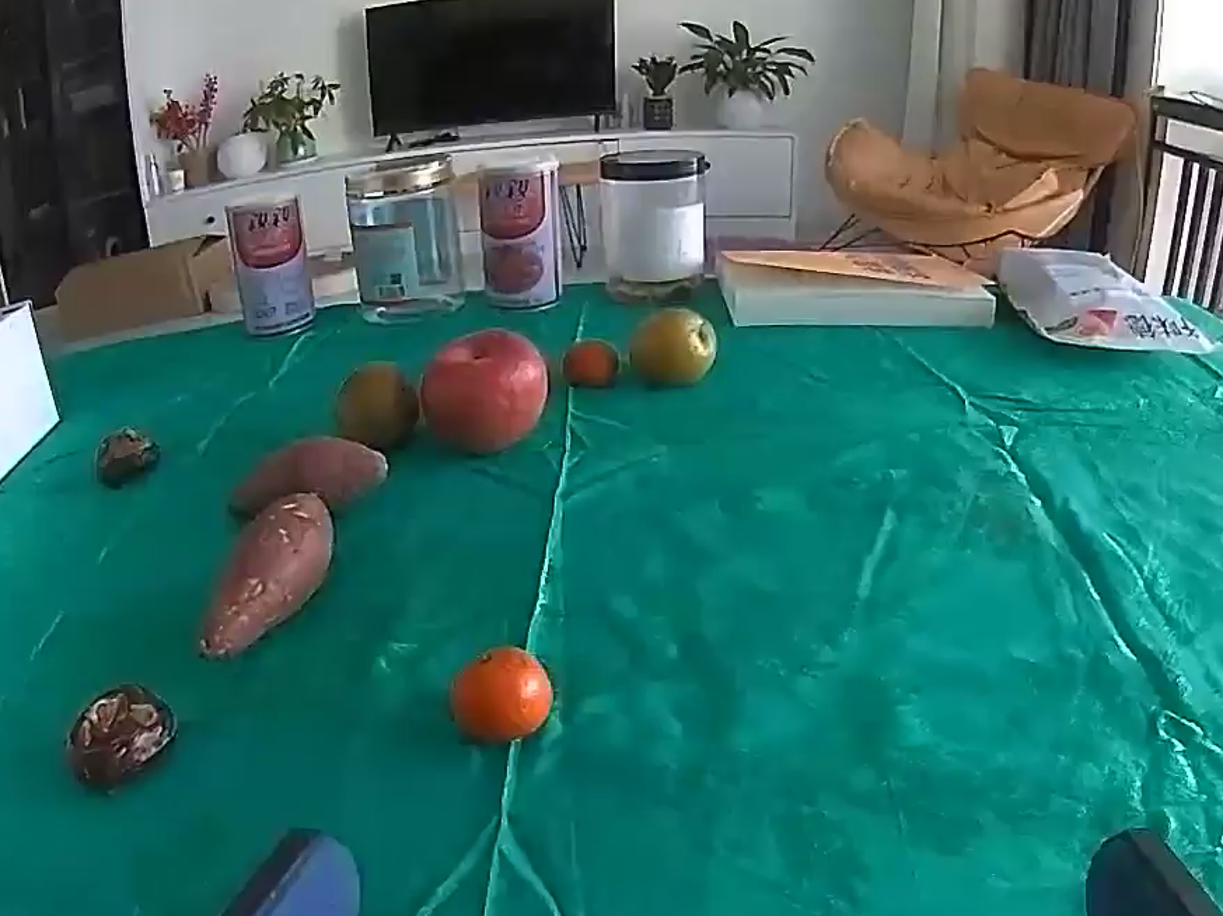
(1) If the small round fruit located at (498, 701) gets picked up only if it is not closer to the camera than the red apple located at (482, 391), does the small round fruit located at (498, 701) get picked up?
Solution: No
(2) If you cropped rows off the top of the photo one at a time, which of the small round fruit located at (498, 701) or the red apple would disappear first?
Solution: The red apple
(3) Which one could be packed into the other's tight-fitting case, the small round fruit located at (498, 701) or the red apple?
Solution: The small round fruit
(4) Would the gripper need to open wider for the red apple than for the small round fruit located at (498, 701)?
Solution: Yes
